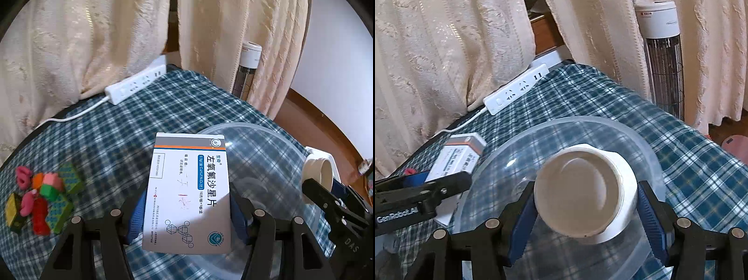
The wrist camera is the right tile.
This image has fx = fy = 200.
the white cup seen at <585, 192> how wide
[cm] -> 5.8cm.
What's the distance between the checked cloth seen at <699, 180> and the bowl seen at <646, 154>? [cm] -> 5.9cm.
